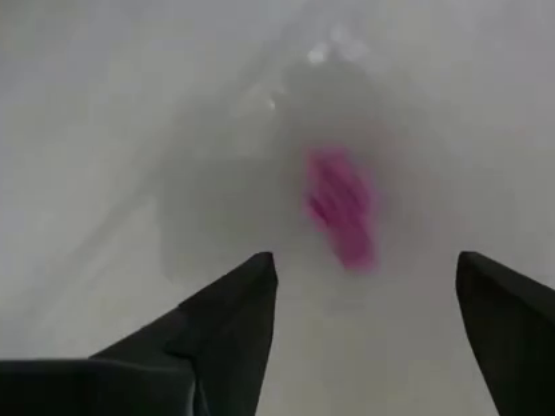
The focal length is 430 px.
nearer to lens (point (44, 316) / point (236, 38)): Point (236, 38).
measured distance point (226, 23) to point (44, 316): 139 millimeters.
point (250, 399) distance to camera: 87 millimeters.
point (219, 42) camera depth: 163 millimeters.
